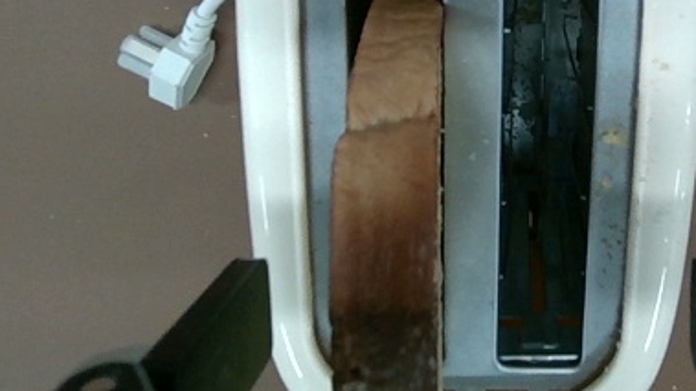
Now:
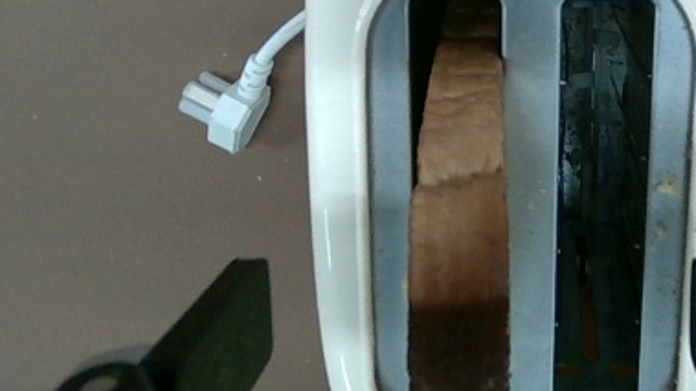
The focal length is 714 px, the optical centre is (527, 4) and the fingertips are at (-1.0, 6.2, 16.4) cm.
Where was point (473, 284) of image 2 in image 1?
[399, 231]
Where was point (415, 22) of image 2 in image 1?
out of view
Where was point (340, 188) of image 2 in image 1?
[274, 138]
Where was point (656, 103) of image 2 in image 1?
[602, 51]
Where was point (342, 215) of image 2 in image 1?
[276, 166]
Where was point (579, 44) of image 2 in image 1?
out of view
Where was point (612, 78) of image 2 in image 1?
[565, 31]
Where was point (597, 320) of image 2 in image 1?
[546, 273]
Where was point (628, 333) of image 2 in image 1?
[576, 285]
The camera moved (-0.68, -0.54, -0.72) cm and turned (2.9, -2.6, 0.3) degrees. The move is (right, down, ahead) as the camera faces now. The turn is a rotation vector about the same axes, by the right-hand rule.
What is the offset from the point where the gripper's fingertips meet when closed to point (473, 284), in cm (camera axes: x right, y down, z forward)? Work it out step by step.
Same point in image 1: (399, 231)
Lens distortion: small
Corrected for the turn = (399, 231) rotated by (-2.9, 2.6, -0.3) degrees = (432, 270)
Disparity in x = 432 - 473 = -41 px
Pixels from centre = 432 - 527 = -95 px
Depth = (focal length * move right - pixels from centre * move ahead) / disparity = (714 * (-0.68) - (-95) * (-0.72)) / (-41) = (-485.52 - 68.4) / (-41) = -553.92 / (-41) = 13.5 cm
Right of the camera = (x - centre x) * depth / focal length = (473 - 527) * 13.5 / 714 = -1.0 cm
Down from the camera = (y - centre y) * depth / focal length = (284 - 4) * 13.5 / 714 = 5.3 cm
Offset = (right, down, depth) - fingertips = (-1.0, 5.3, 13.5) - (-1.0, 6.2, 16.4) = (0.0, -0.9, -2.9) cm
Would closing now pinch that exact spot? maybe
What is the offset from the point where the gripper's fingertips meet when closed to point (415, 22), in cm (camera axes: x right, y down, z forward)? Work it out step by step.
Same point in image 1: out of view, so can't triangulate
Depth by eye: about 19.7 cm
Right of the camera = (x - centre x) * depth / focal length = (415 - 527) * 19.7 / 714 = -3.1 cm
Down from the camera = (y - centre y) * depth / focal length = (22 - 4) * 19.7 / 714 = 0.5 cm
Offset = (right, down, depth) - fingertips = (-3.1, 0.5, 19.7) - (-1.0, 6.2, 16.4) = (-2.1, -5.7, 3.3) cm
Would closing now pinch that exact spot? no
